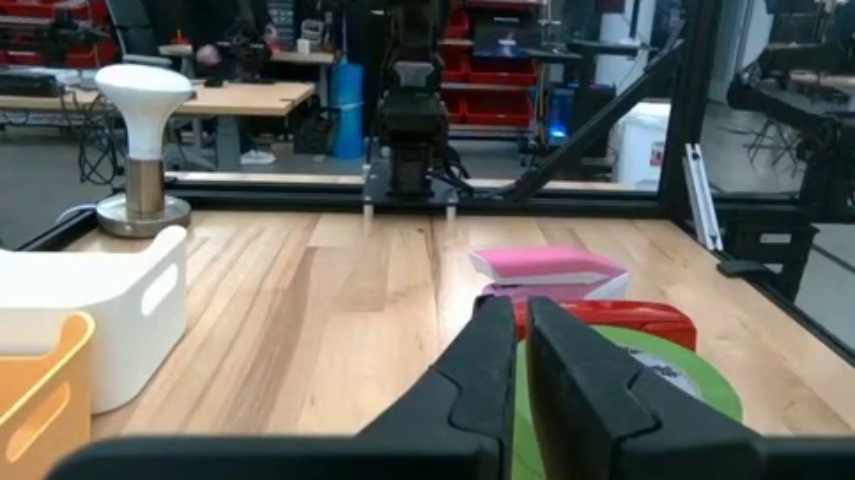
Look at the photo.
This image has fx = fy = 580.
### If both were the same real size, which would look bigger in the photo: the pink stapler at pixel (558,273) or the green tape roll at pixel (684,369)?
the green tape roll

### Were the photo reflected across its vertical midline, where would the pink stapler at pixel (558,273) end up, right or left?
left

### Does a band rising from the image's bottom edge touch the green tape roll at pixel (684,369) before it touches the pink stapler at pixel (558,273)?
yes

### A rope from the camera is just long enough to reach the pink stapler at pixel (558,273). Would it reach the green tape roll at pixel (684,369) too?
yes

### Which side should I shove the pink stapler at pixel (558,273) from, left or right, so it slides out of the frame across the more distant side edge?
right

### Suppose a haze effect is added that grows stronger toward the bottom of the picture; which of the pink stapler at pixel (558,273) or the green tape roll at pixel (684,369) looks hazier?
the green tape roll

